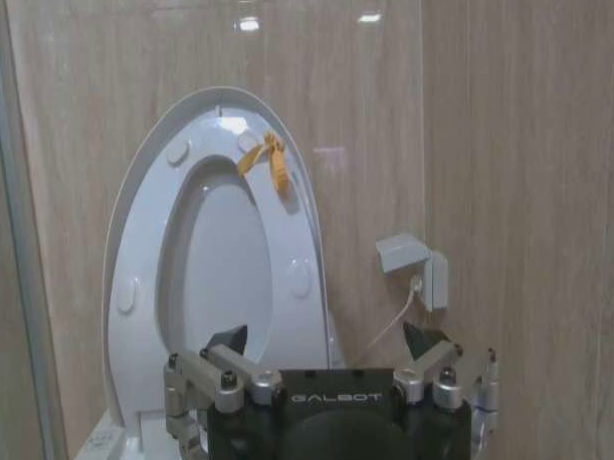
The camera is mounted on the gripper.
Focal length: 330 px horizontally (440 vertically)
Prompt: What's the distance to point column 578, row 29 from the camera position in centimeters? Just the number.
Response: 38.6

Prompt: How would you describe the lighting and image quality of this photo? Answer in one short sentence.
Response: The scene is lit indoors with bright reflections on the glossy wall, and the image is slightly soft but clear enough to make things out.

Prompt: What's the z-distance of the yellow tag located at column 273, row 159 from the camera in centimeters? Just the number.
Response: 56.2

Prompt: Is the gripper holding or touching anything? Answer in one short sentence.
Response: No, the gripper doesn't appear to be holding anything.

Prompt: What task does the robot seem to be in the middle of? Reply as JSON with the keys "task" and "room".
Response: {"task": "working at a toilet, possibly cleaning it or moving its seat", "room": "bathroom"}

